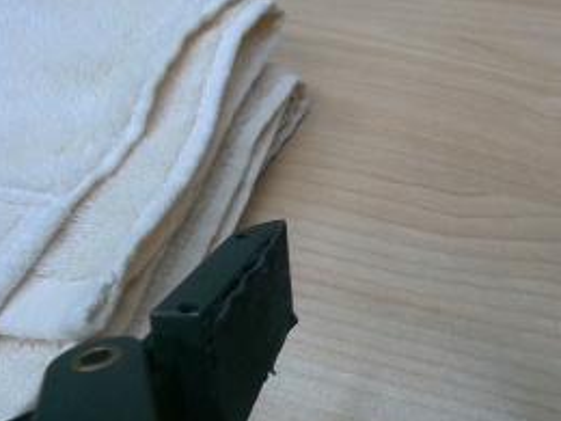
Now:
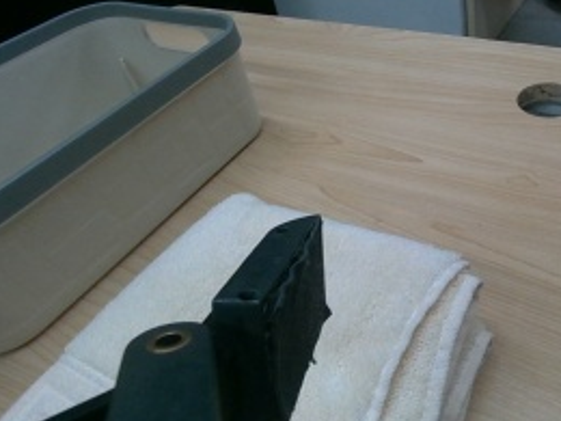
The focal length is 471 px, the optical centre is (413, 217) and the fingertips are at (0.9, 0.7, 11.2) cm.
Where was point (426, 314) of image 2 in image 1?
[201, 27]
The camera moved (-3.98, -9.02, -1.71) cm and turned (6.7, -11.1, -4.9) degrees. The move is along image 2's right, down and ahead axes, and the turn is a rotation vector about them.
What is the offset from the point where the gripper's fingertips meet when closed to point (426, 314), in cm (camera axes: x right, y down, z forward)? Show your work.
Match in image 1: (201, 27)
Lens distortion: small
Corrected for the turn = (201, 27) rotated by (-6.7, 11.1, 4.9) degrees = (322, 86)
Shift in y = 86 − 314 = -228 px
Pixels from centre = 86 − 217 = -131 px
Depth = (focal length × move down − pixels from centre × move ahead) / shift = (471 × (-9.02) − (-131) × (-1.71)) / (-228) = (-4248.42 − 224.01) / (-228) = -4472.43 / (-228) = 19.6 cm
Right of the camera = (x − centre x) × depth / focal length = (426 − 413) × 19.6 / 471 = 0.5 cm
Down from the camera = (y − centre y) × depth / focal length = (314 − 217) × 19.6 / 471 = 4.0 cm
Offset = (right, down, depth) − fingertips = (0.5, 4.0, 19.6) − (0.9, 0.7, 11.2) = (-0.4, 3.3, 8.4) cm
If I closed now, would that point be between the fingertips? no
